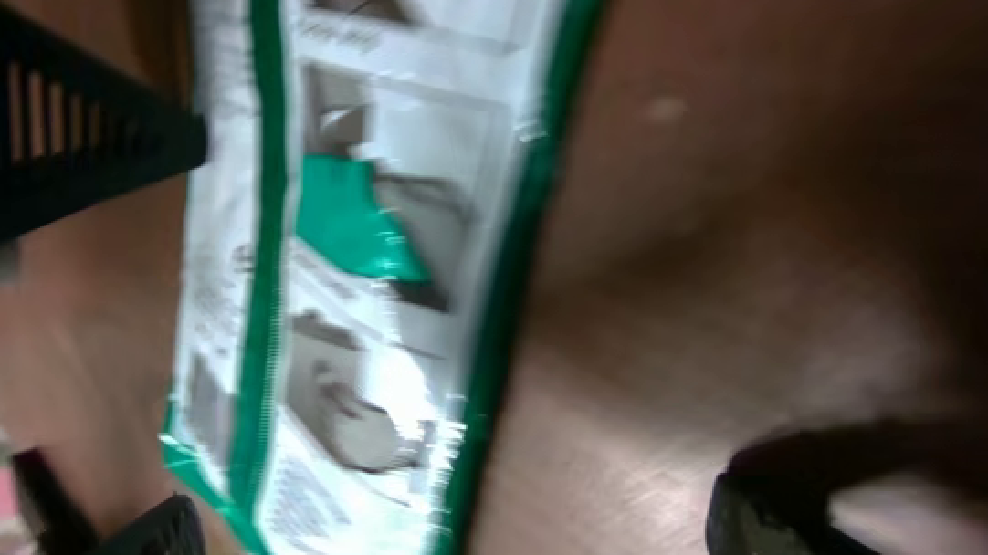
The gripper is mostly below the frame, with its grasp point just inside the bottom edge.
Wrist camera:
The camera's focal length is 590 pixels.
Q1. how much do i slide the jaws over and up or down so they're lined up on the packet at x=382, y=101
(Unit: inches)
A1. 0.5 inches to the left, 2.4 inches up

